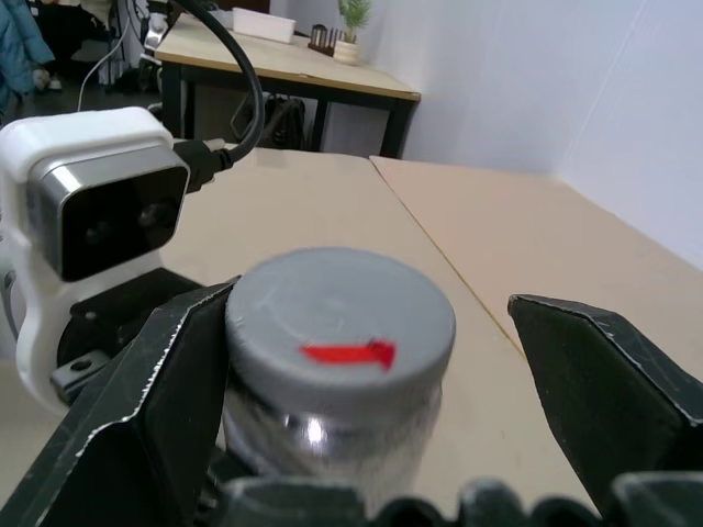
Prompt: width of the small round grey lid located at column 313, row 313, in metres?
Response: 0.04 meters

